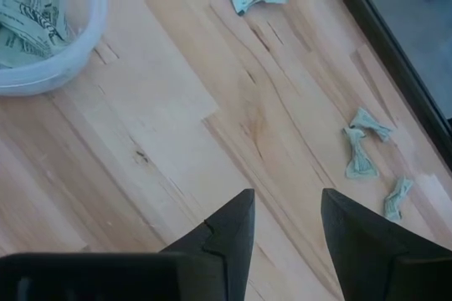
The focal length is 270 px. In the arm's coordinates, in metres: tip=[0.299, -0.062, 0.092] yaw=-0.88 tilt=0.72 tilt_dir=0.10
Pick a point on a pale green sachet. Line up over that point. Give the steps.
Pale green sachet: at (361, 170)
Spot straight below the gripper: (213, 205)
Gap right in the picture ≈ 0.152 m
Gap up in the picture ≈ 0.038 m
Picture right, in the arm's axes = (cos(yaw), sin(yaw)) = (cos(-0.88), sin(-0.88)) = (0.637, -0.771)
Picture up, in the arm's axes = (-sin(yaw), cos(yaw)) = (0.771, 0.637)
Move = gap right · picture right + gap up · picture up = 0.152 · (0.637, -0.771) + 0.038 · (0.771, 0.637) = (0.126, -0.093) m
Goal = tip + move = (0.299, -0.062) + (0.126, -0.093) = (0.425, -0.155) m
Distance to move = √(0.126² + (-0.093)²) = 0.157 m
Already lined up (within 0.02 m)? 0.157 ≥ 0.02, so no
